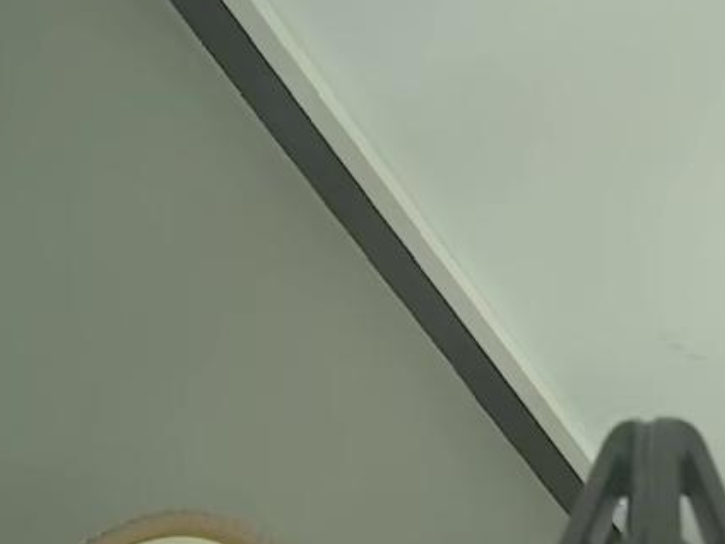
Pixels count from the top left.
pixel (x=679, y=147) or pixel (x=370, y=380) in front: pixel (x=679, y=147)
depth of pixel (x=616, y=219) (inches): 25.5
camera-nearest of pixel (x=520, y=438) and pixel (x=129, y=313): pixel (x=129, y=313)
